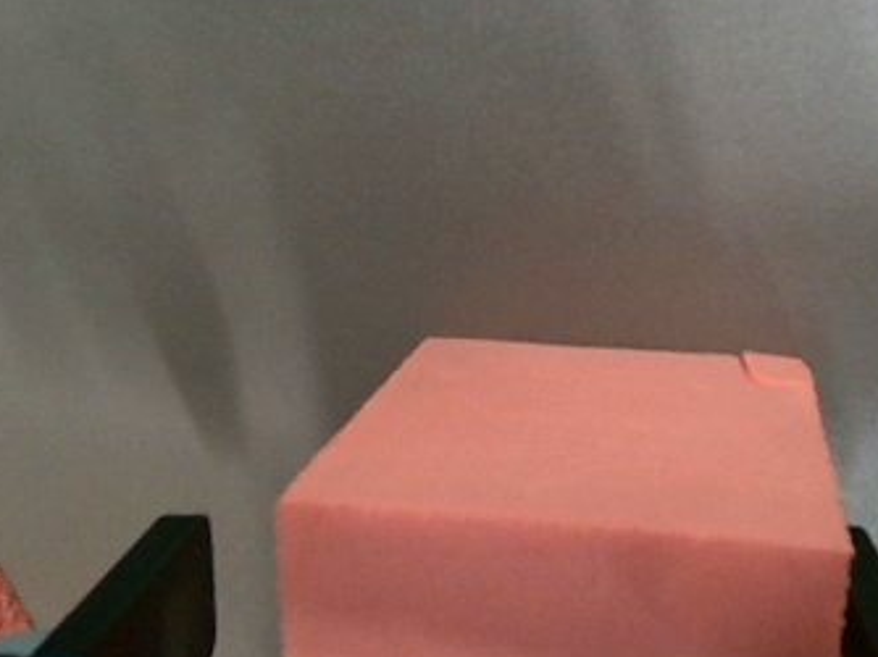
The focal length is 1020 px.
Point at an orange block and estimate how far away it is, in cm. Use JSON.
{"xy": [566, 561], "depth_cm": 10.8}
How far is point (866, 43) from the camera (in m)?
0.15
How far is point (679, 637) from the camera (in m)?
0.11
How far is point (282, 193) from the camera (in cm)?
17.0
